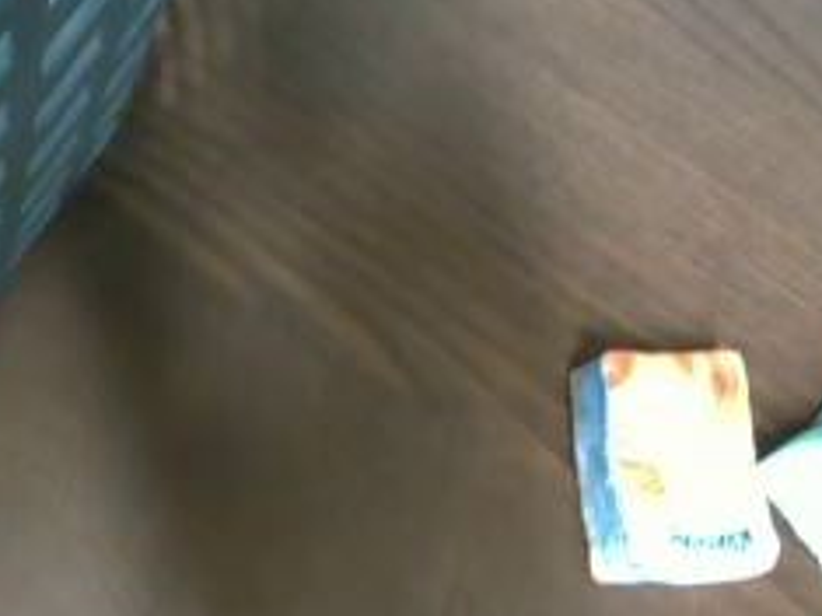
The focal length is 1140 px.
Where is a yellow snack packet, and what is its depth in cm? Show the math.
Location: (676, 523)
Edges: (656, 355), (689, 584)
Size in the image = sqrt((689 - 656)^2 + (584 - 355)^2) = 231 px
Real size: about 7.4 cm
Depth = focal length * real size / size in the image = 1140 * 7.4 / 231 = 36.5 cm
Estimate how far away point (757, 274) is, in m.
0.426
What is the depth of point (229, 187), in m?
0.388
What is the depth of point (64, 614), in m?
0.338
